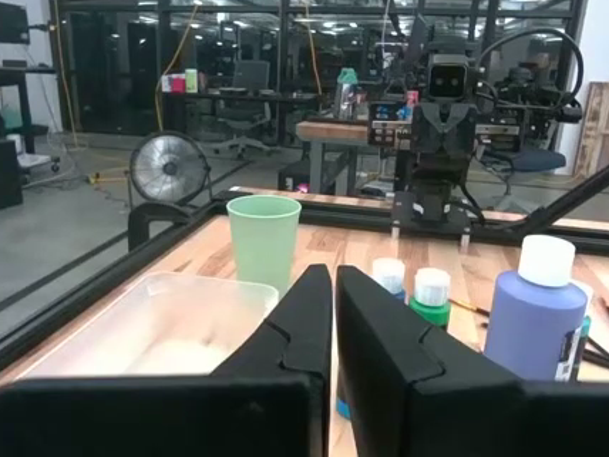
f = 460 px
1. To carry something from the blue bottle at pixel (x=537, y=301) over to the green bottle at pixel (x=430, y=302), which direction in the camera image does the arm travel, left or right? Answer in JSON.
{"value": "left"}
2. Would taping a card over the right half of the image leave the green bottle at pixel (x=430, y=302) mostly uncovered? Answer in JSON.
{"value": "no"}
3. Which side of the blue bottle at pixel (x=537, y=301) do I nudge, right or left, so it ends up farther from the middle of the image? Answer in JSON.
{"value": "left"}
